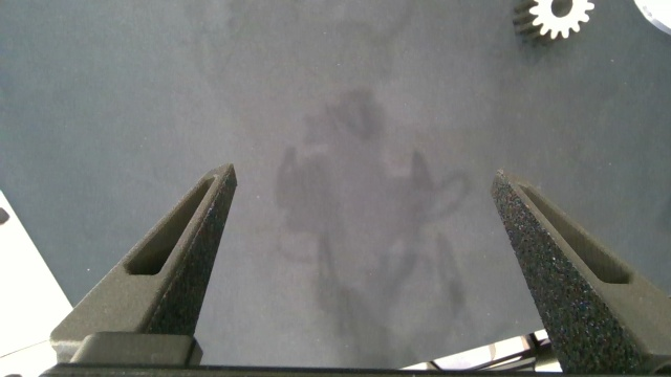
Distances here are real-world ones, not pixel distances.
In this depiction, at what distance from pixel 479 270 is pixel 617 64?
0.197 m

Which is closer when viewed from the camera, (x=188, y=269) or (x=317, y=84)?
(x=188, y=269)

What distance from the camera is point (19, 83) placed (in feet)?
0.888

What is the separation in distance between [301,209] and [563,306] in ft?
0.748

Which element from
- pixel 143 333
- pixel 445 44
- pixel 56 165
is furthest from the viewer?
pixel 56 165

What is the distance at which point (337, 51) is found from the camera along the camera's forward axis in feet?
0.860

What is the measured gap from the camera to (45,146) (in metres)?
0.282

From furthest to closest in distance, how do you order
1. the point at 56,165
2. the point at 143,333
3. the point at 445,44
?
1. the point at 56,165
2. the point at 445,44
3. the point at 143,333

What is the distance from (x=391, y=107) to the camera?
0.892 ft

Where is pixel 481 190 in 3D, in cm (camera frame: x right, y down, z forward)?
(12.4, 0.2, 28.8)

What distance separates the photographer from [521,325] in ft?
1.044

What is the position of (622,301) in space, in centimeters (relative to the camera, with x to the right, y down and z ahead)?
(6.1, 2.4, 7.2)

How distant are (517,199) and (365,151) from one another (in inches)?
7.06

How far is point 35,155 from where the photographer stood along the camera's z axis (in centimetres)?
28.4

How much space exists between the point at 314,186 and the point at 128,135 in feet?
0.523

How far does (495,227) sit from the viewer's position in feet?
0.969

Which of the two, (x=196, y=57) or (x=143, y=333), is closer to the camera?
(x=143, y=333)

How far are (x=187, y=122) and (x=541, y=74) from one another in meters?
0.285

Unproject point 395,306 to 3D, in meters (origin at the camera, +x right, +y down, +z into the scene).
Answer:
(0.056, 0.110, 0.316)

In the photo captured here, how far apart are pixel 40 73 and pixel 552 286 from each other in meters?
0.362

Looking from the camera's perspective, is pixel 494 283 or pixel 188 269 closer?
pixel 188 269

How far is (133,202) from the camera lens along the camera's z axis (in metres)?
0.294

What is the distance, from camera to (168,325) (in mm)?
74
